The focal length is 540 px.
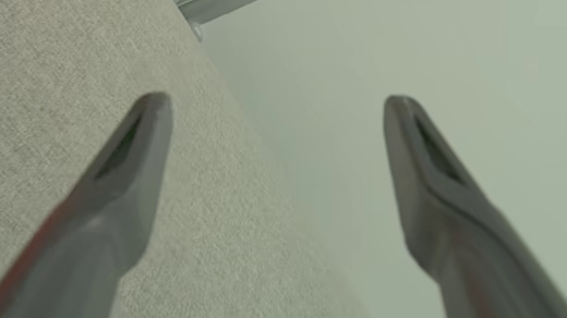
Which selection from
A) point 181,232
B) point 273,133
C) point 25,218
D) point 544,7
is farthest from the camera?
point 273,133

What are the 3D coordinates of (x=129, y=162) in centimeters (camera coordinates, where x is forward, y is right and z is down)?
(8.5, -2.5, 0.1)

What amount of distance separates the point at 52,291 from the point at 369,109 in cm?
81.9

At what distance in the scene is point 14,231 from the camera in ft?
0.68

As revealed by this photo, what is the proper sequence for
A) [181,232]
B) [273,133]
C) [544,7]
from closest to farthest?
1. [181,232]
2. [544,7]
3. [273,133]

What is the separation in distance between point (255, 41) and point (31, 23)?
566mm

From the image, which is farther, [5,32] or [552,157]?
[552,157]

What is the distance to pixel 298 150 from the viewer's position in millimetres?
923

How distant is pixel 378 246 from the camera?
1070 millimetres

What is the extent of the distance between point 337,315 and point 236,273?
226 mm

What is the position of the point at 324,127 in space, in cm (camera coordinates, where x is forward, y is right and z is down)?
(89.1, 6.8, -5.3)

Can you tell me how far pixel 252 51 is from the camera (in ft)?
2.64

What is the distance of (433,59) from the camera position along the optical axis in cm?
80.2

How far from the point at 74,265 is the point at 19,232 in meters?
0.16

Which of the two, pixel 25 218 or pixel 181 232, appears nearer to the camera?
pixel 25 218

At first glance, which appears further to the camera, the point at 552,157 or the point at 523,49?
the point at 552,157

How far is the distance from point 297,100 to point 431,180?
778mm

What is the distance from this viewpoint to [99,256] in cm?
7.5

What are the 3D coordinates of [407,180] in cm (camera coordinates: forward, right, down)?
(9.3, 2.1, 0.3)

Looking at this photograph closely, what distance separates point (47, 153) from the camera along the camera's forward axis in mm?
234

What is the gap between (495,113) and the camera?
2.830 ft

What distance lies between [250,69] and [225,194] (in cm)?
46.4

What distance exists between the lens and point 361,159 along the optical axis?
3.055ft
